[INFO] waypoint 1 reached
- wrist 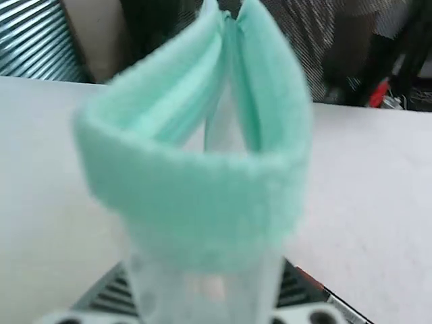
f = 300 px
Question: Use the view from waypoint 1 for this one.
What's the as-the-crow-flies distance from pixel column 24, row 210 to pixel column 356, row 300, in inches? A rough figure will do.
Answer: approx. 12 in

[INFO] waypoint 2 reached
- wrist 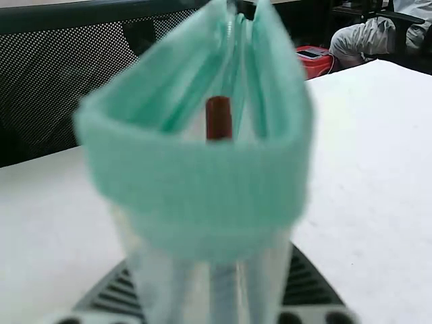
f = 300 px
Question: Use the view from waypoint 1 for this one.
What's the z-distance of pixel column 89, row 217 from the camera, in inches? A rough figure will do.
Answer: approx. 11 in

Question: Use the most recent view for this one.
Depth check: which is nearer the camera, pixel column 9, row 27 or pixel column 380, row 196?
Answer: pixel column 380, row 196

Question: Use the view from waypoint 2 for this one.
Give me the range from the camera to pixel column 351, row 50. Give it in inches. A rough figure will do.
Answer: approx. 63 in

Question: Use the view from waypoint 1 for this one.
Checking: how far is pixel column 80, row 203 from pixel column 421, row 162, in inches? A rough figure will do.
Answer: approx. 16 in

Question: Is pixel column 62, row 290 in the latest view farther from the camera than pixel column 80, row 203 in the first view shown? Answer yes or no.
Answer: no

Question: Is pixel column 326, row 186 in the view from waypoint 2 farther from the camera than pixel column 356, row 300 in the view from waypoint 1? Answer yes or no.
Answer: yes

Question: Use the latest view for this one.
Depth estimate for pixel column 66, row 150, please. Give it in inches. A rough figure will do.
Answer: approx. 17 in

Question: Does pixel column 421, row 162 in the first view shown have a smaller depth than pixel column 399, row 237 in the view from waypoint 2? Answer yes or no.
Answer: no

